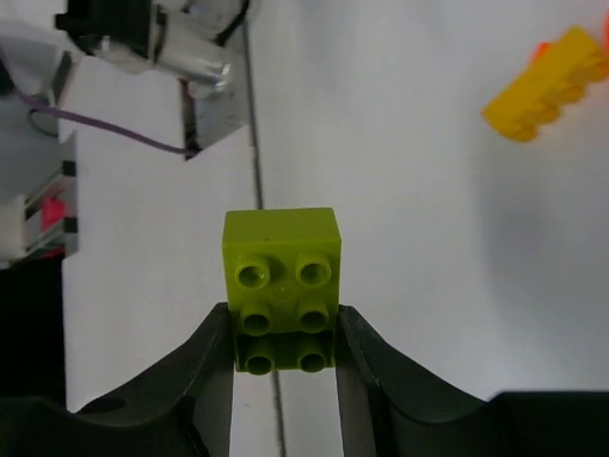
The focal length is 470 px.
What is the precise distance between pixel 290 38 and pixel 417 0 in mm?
143

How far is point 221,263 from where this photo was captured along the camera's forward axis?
1.694 feet

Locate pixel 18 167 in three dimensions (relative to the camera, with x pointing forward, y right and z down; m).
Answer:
(1.439, -0.888, -0.189)

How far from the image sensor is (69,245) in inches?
34.20

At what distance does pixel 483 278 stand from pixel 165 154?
1.498 feet

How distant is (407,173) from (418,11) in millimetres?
122

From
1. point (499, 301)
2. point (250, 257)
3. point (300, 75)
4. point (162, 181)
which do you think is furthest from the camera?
point (162, 181)

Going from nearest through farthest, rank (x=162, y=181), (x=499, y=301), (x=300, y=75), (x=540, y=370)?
(x=540, y=370)
(x=499, y=301)
(x=300, y=75)
(x=162, y=181)

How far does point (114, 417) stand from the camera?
0.07 metres

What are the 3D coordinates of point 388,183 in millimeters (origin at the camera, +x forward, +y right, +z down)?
(368, 65, -35)

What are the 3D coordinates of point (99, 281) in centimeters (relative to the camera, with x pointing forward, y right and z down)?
(76.9, -34.1, 8.7)

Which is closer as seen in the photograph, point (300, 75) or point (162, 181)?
point (300, 75)

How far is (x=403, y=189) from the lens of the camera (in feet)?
1.17

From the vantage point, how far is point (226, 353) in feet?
0.38

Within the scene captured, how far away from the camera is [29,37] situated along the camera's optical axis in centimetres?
42.1

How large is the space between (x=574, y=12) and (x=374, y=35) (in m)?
0.15

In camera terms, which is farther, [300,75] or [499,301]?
[300,75]

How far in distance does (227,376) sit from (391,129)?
0.29 metres

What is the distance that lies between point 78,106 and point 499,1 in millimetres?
806

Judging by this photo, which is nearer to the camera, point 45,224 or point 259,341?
point 259,341

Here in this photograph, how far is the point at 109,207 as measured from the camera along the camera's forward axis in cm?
75.5

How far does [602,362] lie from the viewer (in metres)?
0.26

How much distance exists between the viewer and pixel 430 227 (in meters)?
0.34
